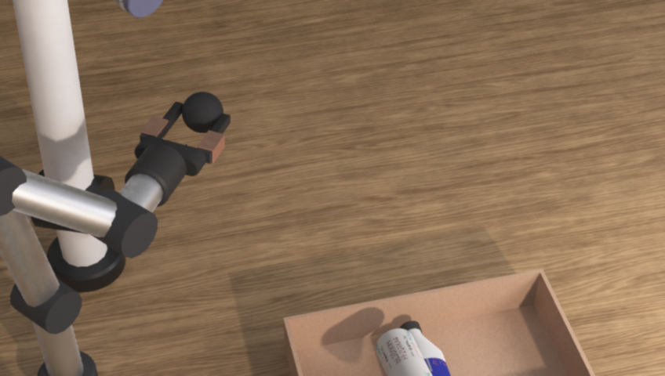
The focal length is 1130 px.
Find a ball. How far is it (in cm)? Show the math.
Pixel: (201, 111)
Edges: (188, 127), (213, 95)
Span in pixels = √((213 - 188)² + (127 - 95)²) = 41 px
Physical span ≈ 5.5 cm
Distance = focal length · physical span / span in pixels = 1130 · 5.5 / 41 = 151.6 cm
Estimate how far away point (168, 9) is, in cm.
220.6
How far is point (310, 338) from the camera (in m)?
1.60
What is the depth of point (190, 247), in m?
1.76
